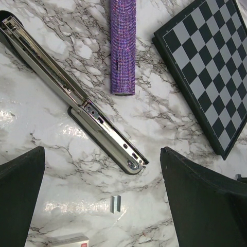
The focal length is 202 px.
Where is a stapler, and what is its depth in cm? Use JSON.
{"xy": [64, 85], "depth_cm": 26.2}
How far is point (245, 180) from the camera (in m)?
0.41
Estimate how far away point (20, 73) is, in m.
0.26
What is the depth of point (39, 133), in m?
0.27
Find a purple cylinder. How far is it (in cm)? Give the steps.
Position in the image: (123, 46)
Opposite edges: (110, 47), (135, 47)
Size in the image = 135 − 110 = 25 px
Real size ≈ 3.8 cm
Depth = focal length × real size / size in the image = 202 × 3.8 / 25 = 30.7 cm
